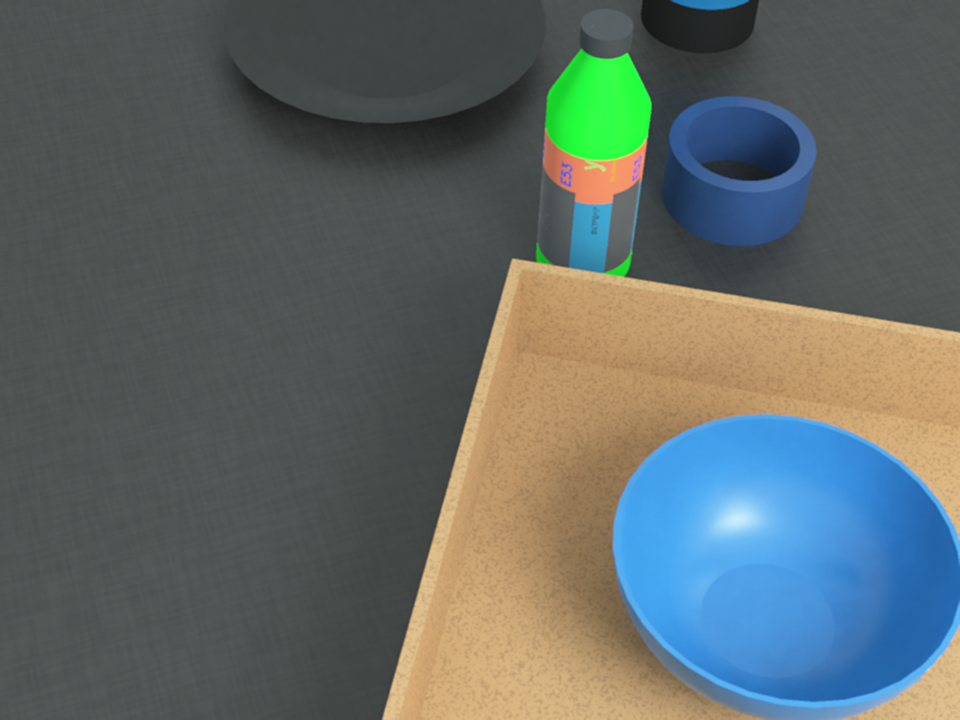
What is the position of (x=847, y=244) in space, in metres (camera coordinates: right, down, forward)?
(0.246, -0.077, 1.035)

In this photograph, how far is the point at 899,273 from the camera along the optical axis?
3.340ft

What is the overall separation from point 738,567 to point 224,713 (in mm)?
287

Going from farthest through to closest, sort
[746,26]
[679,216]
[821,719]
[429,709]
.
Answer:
[746,26]
[679,216]
[429,709]
[821,719]

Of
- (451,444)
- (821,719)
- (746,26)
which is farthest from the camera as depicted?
(746,26)

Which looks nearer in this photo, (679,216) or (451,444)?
(451,444)

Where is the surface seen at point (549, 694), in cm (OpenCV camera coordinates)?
(3.6, 17.3, 80.2)

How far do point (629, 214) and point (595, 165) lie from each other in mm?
57

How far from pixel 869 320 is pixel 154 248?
1.504ft

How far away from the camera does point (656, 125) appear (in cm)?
111.2

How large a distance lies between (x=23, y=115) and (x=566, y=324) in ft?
1.447

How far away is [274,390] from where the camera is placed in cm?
93.8

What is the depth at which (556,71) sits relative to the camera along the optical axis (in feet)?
3.776

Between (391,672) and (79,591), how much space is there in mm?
177

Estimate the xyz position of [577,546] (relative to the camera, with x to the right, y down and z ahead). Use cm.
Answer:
(5.4, 10.4, 86.4)

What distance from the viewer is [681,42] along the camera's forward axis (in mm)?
1166

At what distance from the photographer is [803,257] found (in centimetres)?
102.6

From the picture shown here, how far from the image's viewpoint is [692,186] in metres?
1.012

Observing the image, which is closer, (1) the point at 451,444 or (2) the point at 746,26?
(1) the point at 451,444

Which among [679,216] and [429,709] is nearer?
[429,709]

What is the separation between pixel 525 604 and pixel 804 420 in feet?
0.594

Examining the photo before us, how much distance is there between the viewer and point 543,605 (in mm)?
838

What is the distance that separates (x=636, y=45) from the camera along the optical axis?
1174 millimetres
